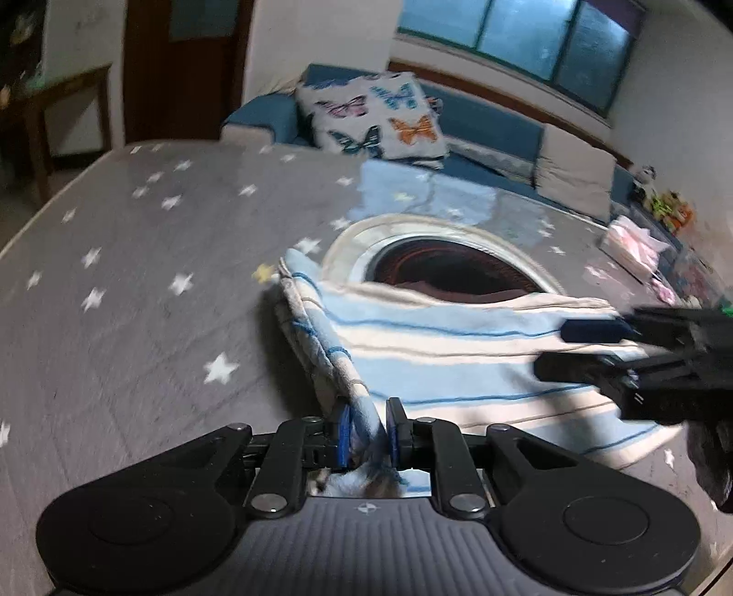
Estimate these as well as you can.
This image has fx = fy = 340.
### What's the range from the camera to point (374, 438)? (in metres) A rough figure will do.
0.14 metres.

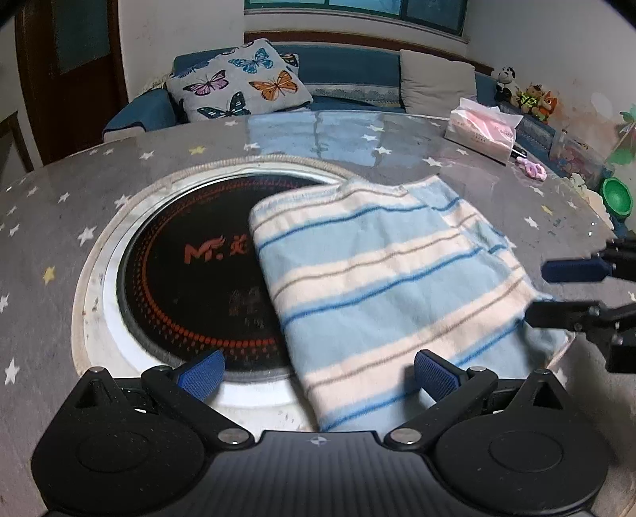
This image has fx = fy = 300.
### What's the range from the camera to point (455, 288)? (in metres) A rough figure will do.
0.18 metres.

